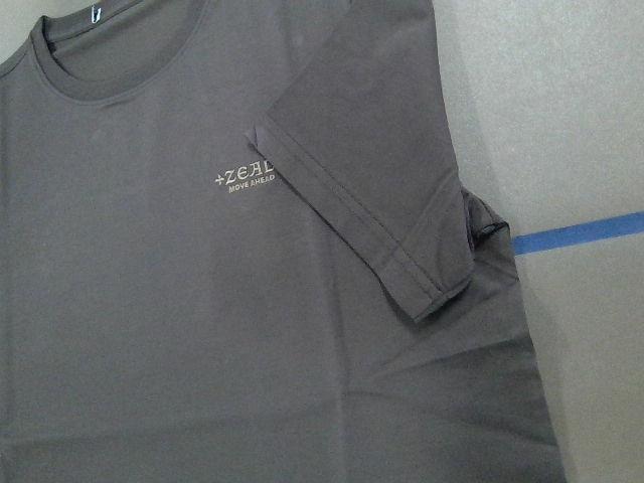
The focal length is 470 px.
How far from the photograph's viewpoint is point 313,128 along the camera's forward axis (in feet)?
1.000

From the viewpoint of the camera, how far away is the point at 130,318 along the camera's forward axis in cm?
33.5

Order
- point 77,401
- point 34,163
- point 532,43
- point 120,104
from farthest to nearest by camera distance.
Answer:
point 34,163, point 120,104, point 77,401, point 532,43

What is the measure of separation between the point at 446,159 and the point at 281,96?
4.86 inches

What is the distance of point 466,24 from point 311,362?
0.224m

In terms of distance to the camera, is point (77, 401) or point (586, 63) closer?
point (586, 63)

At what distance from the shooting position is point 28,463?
346 millimetres

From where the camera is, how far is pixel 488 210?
250 mm

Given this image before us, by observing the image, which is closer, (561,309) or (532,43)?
(561,309)

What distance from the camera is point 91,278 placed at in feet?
1.164

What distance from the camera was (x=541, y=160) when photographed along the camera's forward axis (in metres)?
0.253

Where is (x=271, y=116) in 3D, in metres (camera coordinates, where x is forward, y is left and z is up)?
(0.318, 0.036, 0.085)

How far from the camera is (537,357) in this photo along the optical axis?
23.7 cm

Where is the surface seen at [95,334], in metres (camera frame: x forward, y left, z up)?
(0.344, 0.169, -0.070)

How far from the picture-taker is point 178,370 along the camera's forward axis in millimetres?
312

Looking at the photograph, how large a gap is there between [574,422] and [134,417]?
27.0 cm

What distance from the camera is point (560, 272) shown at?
0.240m

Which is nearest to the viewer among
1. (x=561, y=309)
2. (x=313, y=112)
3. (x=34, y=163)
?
(x=561, y=309)

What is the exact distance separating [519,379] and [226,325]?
17.7 cm

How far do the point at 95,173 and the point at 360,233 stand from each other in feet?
0.758

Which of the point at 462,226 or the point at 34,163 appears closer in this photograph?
the point at 462,226

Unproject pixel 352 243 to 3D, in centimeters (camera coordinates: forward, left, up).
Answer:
(28.0, -1.8, -0.2)

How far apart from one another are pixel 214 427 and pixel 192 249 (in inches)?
4.67
